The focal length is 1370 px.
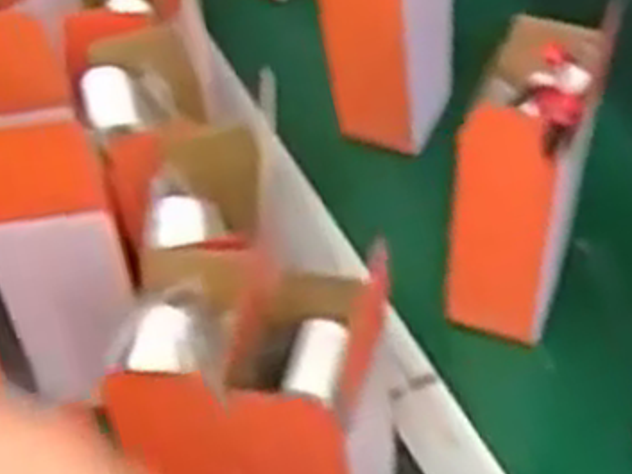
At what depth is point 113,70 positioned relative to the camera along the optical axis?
711mm

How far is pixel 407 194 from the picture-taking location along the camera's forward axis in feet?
3.52

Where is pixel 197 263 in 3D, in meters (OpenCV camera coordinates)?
(-0.052, 0.012, 0.617)

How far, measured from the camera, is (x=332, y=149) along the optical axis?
1073 mm

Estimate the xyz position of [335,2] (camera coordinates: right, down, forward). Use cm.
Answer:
(1.2, -13.9, 81.7)

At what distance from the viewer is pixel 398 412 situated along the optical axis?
794 millimetres

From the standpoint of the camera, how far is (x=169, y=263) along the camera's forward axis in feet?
2.04

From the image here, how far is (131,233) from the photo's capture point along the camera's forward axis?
677 millimetres

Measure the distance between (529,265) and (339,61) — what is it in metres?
0.19

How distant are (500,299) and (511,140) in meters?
0.13

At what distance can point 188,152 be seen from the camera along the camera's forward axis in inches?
26.27

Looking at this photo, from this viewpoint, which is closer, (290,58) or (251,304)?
(251,304)

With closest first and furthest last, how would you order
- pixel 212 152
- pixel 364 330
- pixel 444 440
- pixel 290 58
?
pixel 364 330 < pixel 212 152 < pixel 444 440 < pixel 290 58

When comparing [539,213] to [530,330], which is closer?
[539,213]

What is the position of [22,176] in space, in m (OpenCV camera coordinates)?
(-0.137, -0.029, 0.669)

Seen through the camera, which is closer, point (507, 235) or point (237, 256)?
point (237, 256)

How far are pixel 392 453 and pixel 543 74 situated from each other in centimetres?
22.5

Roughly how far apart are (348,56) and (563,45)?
19.4cm

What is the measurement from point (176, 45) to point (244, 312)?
0.509 ft

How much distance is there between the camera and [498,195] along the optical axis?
71.3cm

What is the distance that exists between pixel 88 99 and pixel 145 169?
0.07m

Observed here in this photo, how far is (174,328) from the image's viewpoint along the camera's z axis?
0.63m

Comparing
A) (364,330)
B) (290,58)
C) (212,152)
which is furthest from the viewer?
(290,58)
